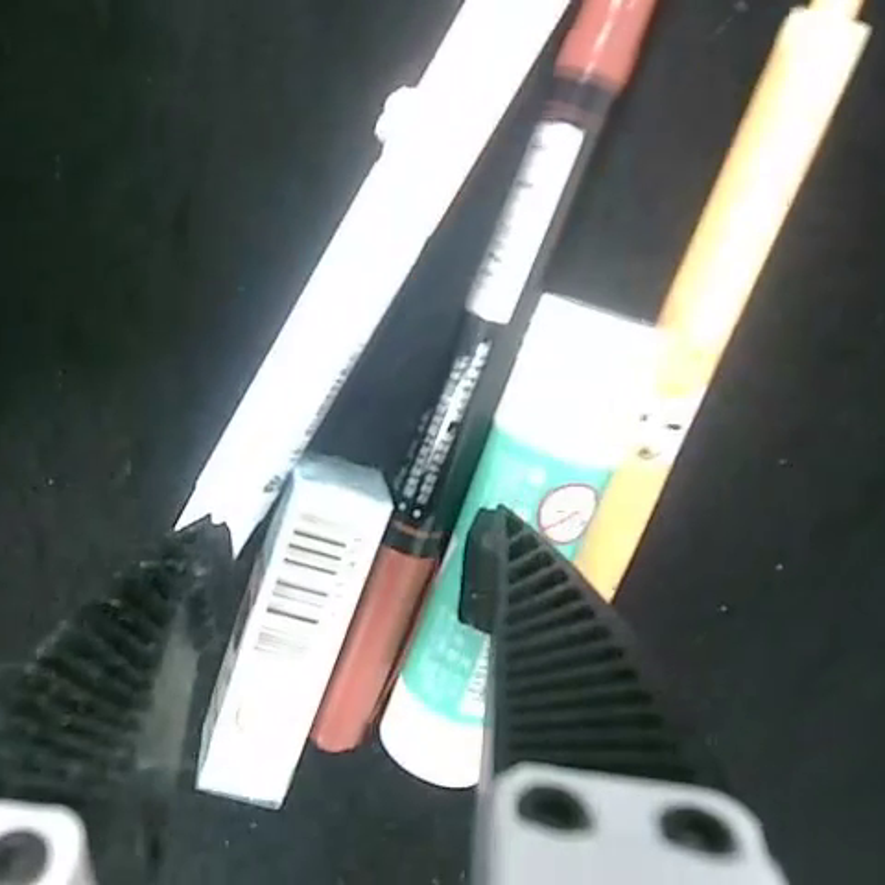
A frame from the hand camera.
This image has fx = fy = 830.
**Tell me the distance from the viewpoint to the long white strip. I need it in centimeters.**
12.8

**Tell me the distance from the viewpoint to the red-brown pen at (465, 434). I need it in centimeters.**
13.7

**Tell me the distance from the viewpoint to the orange pen at (742, 259). I need it in centimeters.**
12.8

**Tell me the distance from the viewpoint to the small barcoded box. I need it in centimeters.**
13.7

**How wide is the small barcoded box from the gripper's point of view (centimeters)?**
1.8

**What is the real-world size of the small barcoded box at its longest (centimeters)?**
6.3

